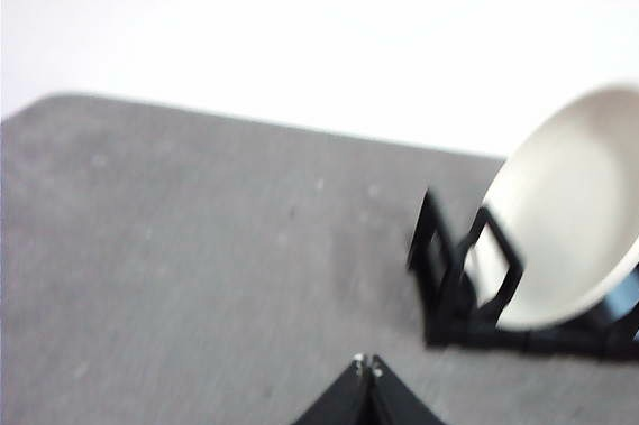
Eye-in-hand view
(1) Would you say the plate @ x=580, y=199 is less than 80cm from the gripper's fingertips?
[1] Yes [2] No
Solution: 1
